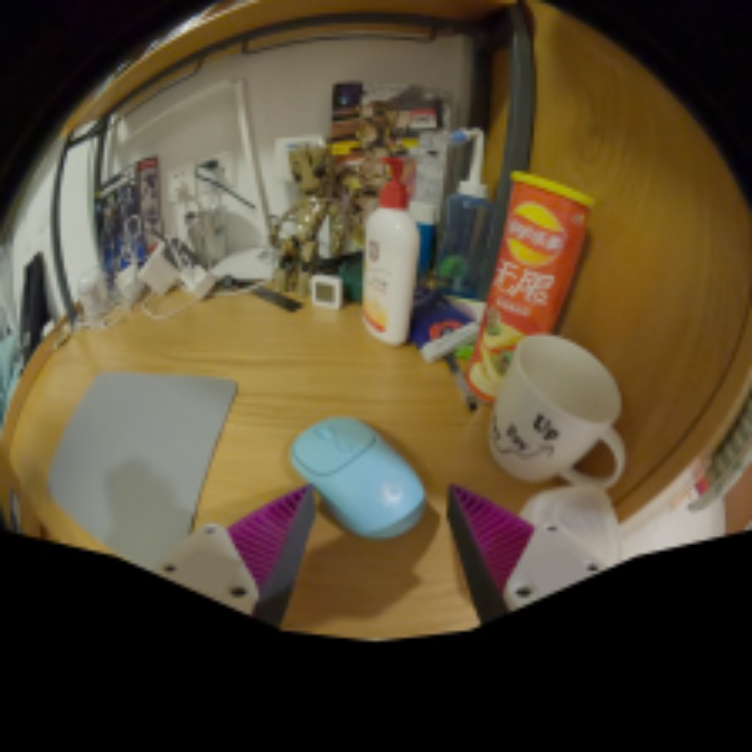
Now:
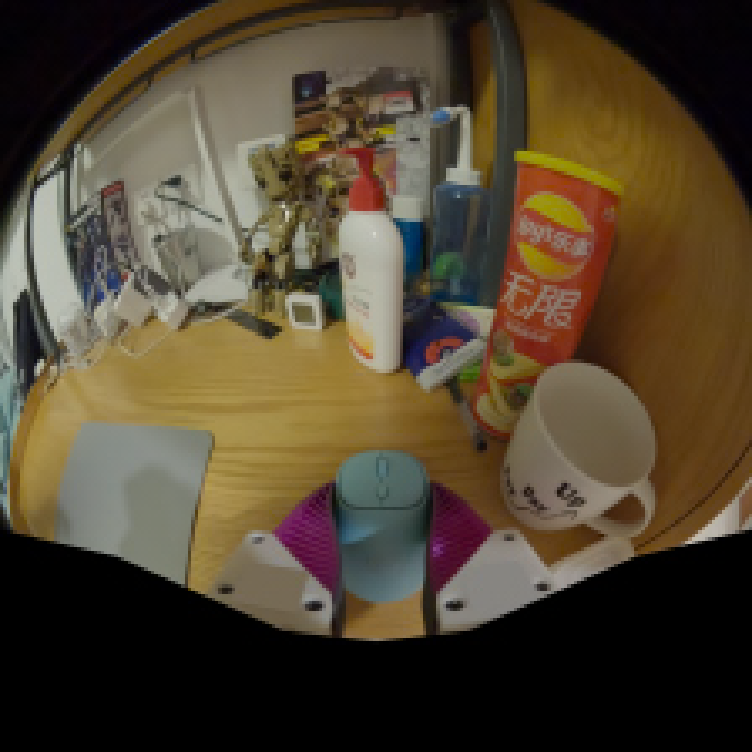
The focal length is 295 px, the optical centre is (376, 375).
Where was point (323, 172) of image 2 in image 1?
[351, 174]
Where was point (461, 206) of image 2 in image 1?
[469, 214]
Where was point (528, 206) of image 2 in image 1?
[517, 212]
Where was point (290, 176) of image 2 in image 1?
[323, 173]
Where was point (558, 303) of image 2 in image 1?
[536, 284]
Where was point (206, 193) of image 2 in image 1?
[240, 179]
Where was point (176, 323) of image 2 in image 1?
[201, 294]
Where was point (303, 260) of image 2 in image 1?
[325, 251]
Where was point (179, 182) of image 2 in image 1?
[215, 167]
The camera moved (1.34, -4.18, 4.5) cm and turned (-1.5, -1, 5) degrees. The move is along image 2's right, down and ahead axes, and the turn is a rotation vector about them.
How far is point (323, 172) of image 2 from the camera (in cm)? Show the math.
In image 1: (351, 174)
Lens distortion: too large to triangulate
Depth by eye ~ 34.2 cm
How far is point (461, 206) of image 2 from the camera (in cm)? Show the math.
In image 1: (469, 214)
Lens distortion: too large to triangulate
Depth by eye ~ 27.5 cm
